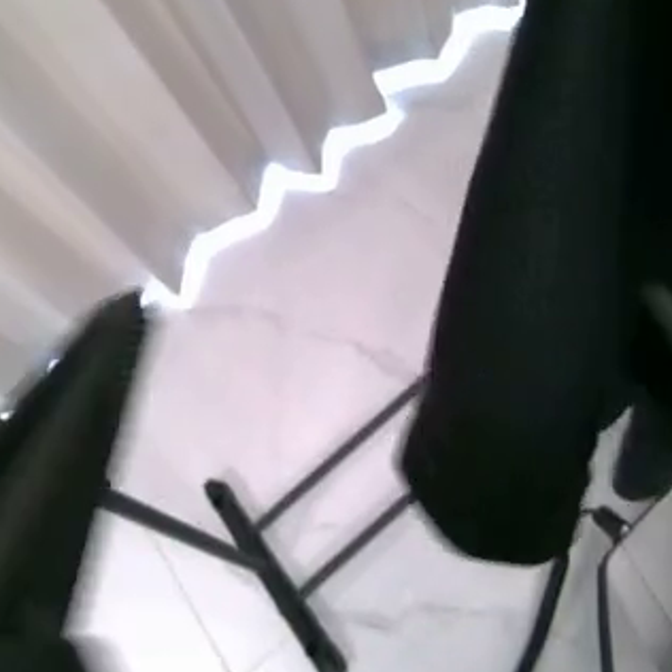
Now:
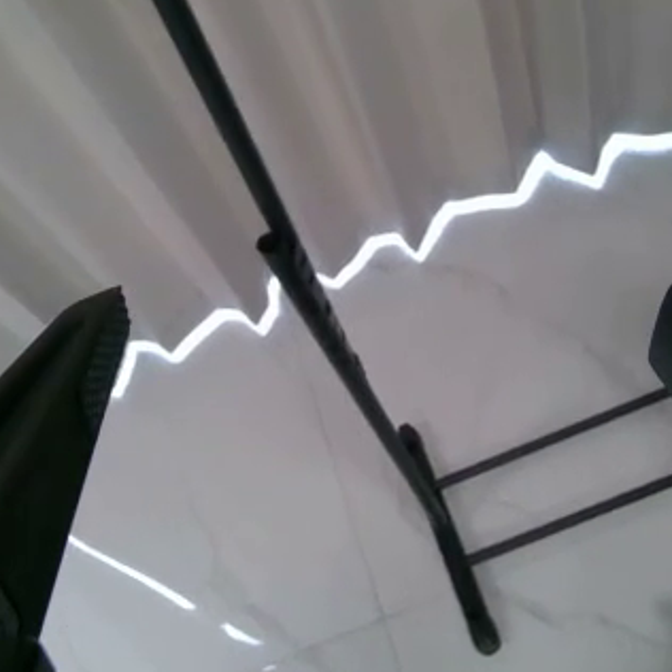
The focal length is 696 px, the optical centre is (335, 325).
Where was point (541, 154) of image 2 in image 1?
[270, 165]
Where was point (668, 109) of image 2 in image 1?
[367, 97]
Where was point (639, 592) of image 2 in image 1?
[458, 568]
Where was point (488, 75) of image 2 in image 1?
[181, 115]
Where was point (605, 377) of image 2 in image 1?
[379, 371]
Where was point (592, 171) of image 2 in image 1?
[319, 171]
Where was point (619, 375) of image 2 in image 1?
[392, 365]
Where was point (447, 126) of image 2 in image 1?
[163, 173]
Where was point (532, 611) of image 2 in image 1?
[369, 623]
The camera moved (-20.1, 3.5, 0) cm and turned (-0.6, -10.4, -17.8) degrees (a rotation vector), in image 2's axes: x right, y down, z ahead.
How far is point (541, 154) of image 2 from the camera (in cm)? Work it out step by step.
Match in image 1: (270, 165)
Lens distortion: small
Corrected for the turn = (270, 165) rotated by (0.6, 10.4, 17.8) degrees = (448, 164)
Disparity in x = 448 - 541 = -93 px
Pixels from centre = 448 - 335 = 113 px
Depth = (focal length × move right - pixels from centre × move ahead) / disparity = (696 × (-20.1) - 113 × 0) / (-93) = (-13989.6 - 0) / (-93) = -13989.6 / (-93) = 150.4 cm
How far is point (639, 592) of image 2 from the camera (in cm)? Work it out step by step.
Match in image 1: (458, 568)
Lens distortion: small
Corrected for the turn = (458, 568) rotated by (0.6, 10.4, 17.8) degrees = (507, 616)
Disparity in x = 507 - 639 = -132 px
Pixels from centre = 507 - 335 = 172 px
Depth = (focal length × move right - pixels from centre × move ahead) / disparity = (696 × (-20.1) - 172 × 0) / (-132) = (-13989.6 - 0) / (-132) = -13989.6 / (-132) = 106.0 cm
